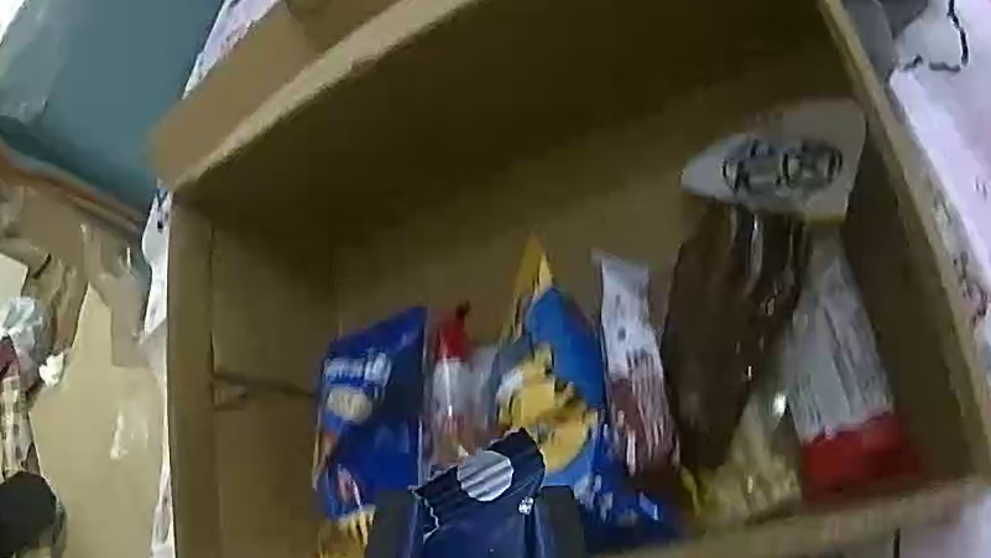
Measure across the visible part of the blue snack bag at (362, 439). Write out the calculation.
Physical size ≈ 4.2 cm
Edges: (316, 438), (420, 441)
Size in the image = √((420 − 316)² + (441 − 438)²) = 104 px
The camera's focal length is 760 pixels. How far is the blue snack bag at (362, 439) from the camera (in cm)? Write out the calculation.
Distance = focal length × physical size ÷ size in the image = 760 × 4.2 ÷ 104 = 30.7 cm
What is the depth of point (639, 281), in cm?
26.6
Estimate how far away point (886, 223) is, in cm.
23.5
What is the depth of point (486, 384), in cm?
28.8
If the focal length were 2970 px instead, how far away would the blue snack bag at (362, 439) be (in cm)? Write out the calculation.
Distance = focal length × physical size ÷ size in the image = 2970 × 4.2 ÷ 104 = 119.9 cm
